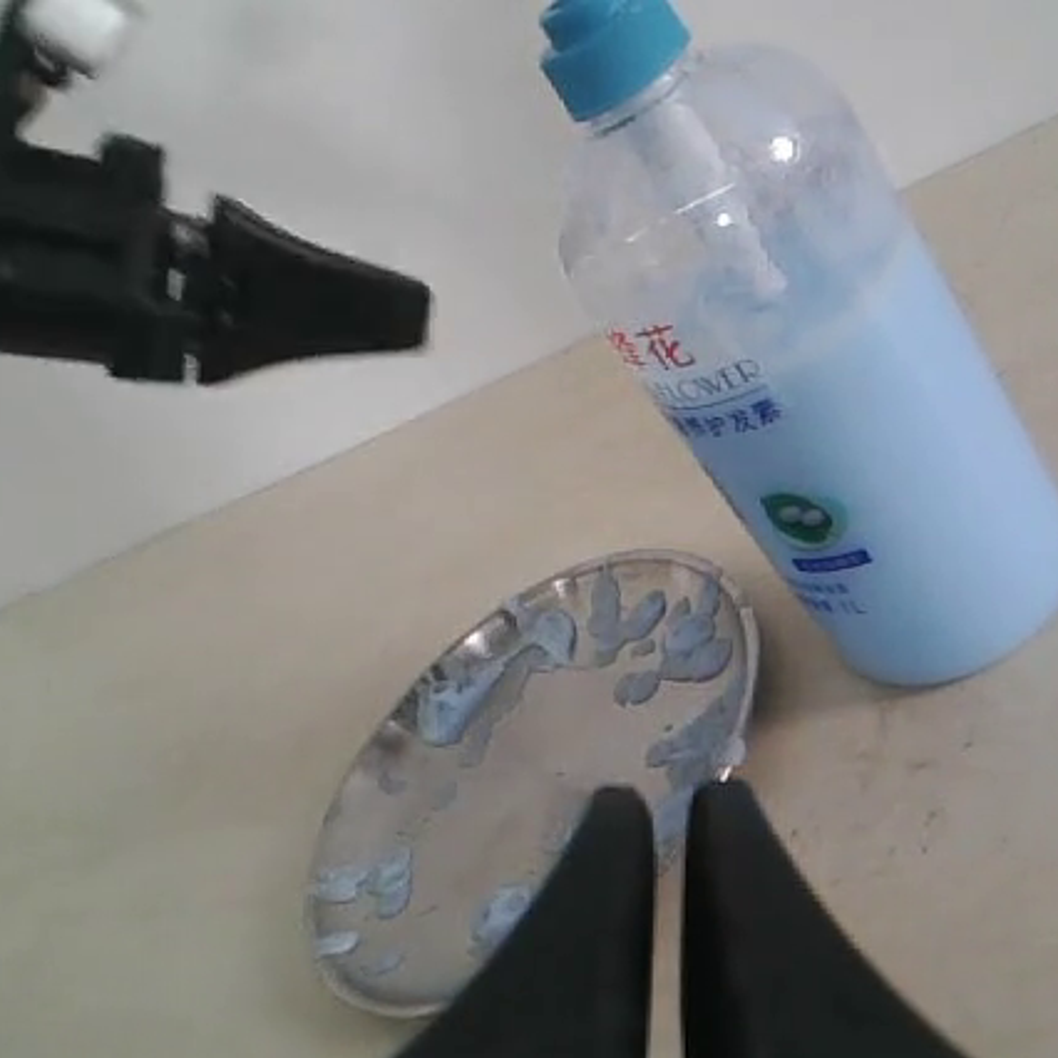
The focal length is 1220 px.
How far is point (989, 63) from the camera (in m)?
0.603
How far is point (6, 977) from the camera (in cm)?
58.6
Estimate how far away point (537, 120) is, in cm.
66.7
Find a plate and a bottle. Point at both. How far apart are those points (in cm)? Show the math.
Plate: at (527, 758), depth ~ 47.2 cm
Bottle: at (860, 448), depth ~ 32.6 cm
Offset in the image plane ~ 15.1 cm
Depth offset = 47.2 - 32.6 = 14.6 cm
Distance = sqrt(offset in the image plane**2 + depth offset**2) = sqrt(15.1**2 + 14.6**2) = 21.0 cm
